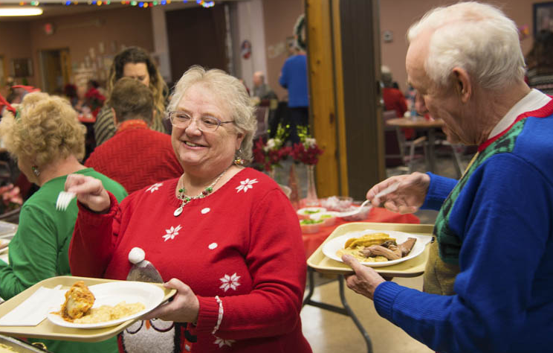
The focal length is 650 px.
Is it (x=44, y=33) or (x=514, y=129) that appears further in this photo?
(x=44, y=33)

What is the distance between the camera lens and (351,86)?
4.95 metres

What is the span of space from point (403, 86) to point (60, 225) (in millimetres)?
10911

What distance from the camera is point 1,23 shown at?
1714cm

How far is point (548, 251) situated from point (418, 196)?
543mm

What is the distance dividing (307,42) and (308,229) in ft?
6.50

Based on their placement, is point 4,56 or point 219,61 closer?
point 219,61

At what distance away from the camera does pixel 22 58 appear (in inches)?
691

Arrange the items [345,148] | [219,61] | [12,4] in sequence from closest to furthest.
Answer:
[345,148] < [12,4] < [219,61]

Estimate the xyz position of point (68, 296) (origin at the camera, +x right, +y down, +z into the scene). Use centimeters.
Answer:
(-44, 25, 134)

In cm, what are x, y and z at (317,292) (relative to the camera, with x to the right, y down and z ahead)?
(27, 78, 440)

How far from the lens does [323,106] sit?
4559 mm

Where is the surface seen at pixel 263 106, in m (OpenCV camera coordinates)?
(-0.20, -1.06, 9.91)

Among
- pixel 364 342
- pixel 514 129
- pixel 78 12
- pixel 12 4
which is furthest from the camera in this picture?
pixel 78 12

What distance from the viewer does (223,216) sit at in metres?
1.54

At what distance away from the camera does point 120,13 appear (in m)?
15.2

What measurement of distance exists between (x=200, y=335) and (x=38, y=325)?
38 centimetres

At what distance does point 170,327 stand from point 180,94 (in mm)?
592

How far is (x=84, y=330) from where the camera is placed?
1.24 meters

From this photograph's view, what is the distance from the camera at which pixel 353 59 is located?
4.95 meters

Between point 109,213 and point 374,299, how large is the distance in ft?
2.21

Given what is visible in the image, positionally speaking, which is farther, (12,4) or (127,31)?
(127,31)

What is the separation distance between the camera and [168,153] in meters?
2.67
